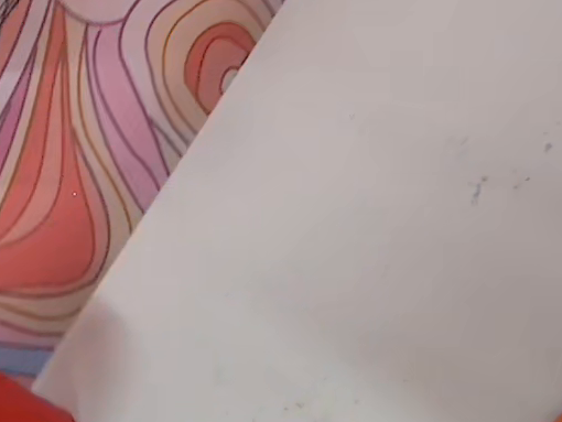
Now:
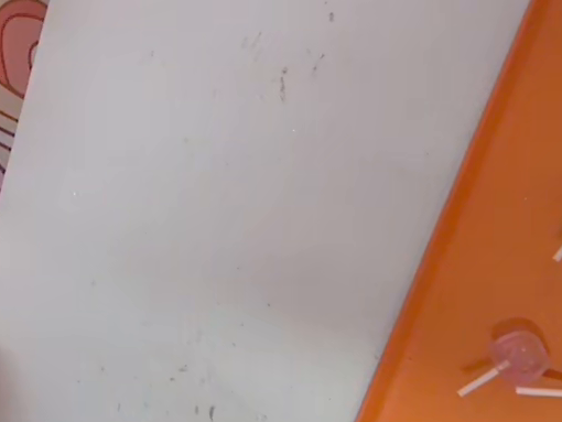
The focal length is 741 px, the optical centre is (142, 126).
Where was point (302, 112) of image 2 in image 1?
[490, 220]
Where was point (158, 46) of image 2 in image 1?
[360, 111]
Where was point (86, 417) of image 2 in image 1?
[192, 408]
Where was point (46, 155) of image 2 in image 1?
[219, 168]
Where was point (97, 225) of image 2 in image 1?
[252, 246]
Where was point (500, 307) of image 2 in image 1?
out of view
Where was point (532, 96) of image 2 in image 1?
out of view
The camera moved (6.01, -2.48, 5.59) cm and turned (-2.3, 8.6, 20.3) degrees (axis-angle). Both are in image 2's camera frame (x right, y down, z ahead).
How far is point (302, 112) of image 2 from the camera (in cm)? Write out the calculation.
In image 1: (490, 220)
Lens distortion: small, but non-square pixels can throw off triangulation
Depth by eye: about 48.3 cm
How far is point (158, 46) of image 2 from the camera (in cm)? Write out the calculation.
In image 1: (360, 111)
Lens distortion: small
Without the rotation = (360, 111) rotated by (2.3, -8.6, -20.3) degrees = (223, 29)
Disparity in x = 223 - 158 = 65 px
Pixels from centre = 223 - 142 = 81 px
Depth = (focal length * move right - pixels from centre * move ahead) / disparity = (741 * 6.01 - 81 * 5.59) / 65 = (4453.41 - 452.79) / 65 = 4000.62 / 65 = 61.5 cm
